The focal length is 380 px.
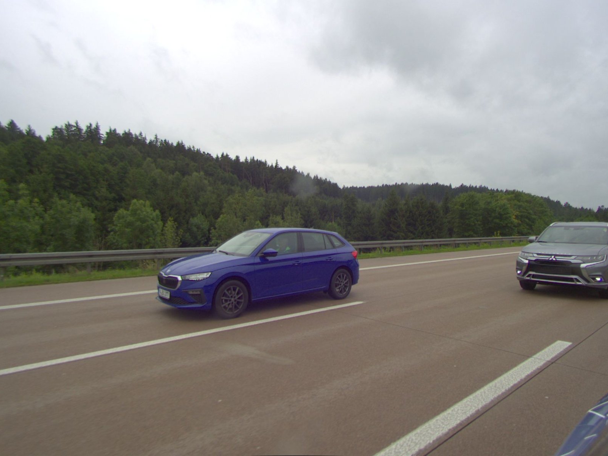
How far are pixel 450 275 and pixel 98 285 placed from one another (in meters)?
9.77

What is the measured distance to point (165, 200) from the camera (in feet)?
155

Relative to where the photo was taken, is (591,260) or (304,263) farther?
(591,260)

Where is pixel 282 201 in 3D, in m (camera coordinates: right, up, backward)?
(-3.77, 4.39, -64.32)

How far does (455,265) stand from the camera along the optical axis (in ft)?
47.0

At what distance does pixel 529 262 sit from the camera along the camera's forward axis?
29.1 feet

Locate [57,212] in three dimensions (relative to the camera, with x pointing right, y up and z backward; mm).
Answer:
(-21088, 1263, -31808)

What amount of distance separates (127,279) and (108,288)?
1973 millimetres

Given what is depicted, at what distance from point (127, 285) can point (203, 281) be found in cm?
366

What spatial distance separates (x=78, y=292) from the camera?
26.8 feet

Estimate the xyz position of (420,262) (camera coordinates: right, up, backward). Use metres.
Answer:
(4.80, -1.36, -15.70)

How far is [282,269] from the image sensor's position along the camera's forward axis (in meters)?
6.88

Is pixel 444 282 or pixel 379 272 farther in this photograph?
pixel 379 272

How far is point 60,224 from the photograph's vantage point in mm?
31926

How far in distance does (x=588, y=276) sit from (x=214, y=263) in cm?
767

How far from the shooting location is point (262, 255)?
6.75 m

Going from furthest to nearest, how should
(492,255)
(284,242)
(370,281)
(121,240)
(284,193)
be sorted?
(284,193), (121,240), (492,255), (370,281), (284,242)

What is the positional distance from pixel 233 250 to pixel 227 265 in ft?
4.36

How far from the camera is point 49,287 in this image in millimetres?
9042

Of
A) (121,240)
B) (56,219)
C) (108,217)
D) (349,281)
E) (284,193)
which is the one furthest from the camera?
(284,193)

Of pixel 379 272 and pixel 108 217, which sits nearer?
pixel 379 272

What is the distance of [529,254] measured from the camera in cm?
893

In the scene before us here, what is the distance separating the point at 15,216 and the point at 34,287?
23989 millimetres
